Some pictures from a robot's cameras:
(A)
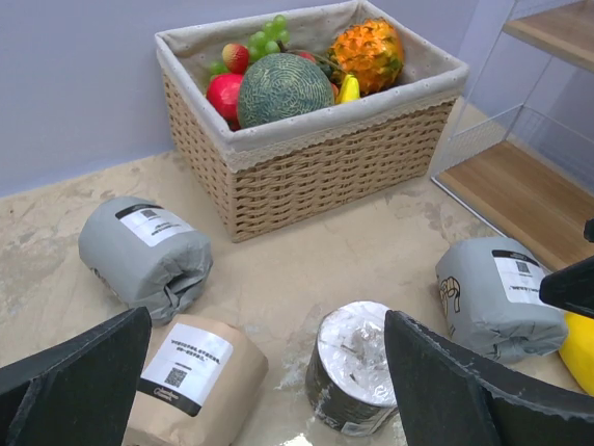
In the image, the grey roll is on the left.
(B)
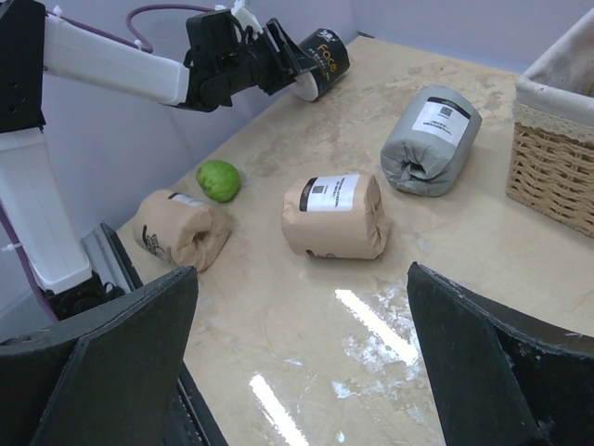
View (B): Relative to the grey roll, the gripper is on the left.
